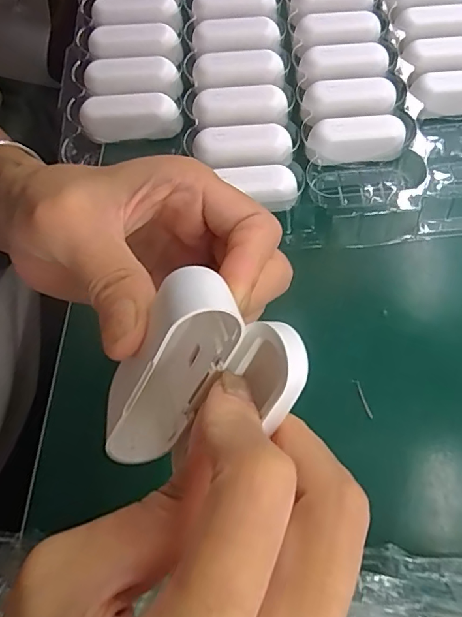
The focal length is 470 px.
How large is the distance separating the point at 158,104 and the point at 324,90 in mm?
110

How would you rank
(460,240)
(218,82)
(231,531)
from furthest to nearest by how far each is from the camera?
(460,240)
(218,82)
(231,531)

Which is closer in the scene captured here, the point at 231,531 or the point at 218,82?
the point at 231,531

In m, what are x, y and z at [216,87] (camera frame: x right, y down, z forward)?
(-0.011, -0.149, 0.294)

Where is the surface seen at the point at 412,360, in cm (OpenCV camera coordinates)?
(30.5, 7.5, 79.9)

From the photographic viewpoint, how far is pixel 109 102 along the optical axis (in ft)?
0.968

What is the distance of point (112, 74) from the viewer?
0.303 metres

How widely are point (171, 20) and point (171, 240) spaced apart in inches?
8.32

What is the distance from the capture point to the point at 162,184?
0.182 meters

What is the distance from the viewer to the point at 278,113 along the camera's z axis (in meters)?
0.288

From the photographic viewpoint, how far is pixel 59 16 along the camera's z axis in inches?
37.31

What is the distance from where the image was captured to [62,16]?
37.42 inches

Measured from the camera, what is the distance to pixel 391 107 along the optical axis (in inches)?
11.00

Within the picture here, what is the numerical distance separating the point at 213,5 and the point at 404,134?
171mm

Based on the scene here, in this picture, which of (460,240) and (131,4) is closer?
(131,4)

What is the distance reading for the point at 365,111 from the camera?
279 millimetres

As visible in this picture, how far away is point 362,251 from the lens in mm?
798

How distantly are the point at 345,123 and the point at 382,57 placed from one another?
0.208 feet

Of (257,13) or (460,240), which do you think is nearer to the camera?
(257,13)

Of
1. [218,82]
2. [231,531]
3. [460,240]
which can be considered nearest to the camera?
[231,531]

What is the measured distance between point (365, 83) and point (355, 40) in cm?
3.8

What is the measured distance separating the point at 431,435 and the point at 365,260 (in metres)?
0.293

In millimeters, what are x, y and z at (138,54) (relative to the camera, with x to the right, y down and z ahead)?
(-65, -178, 305)
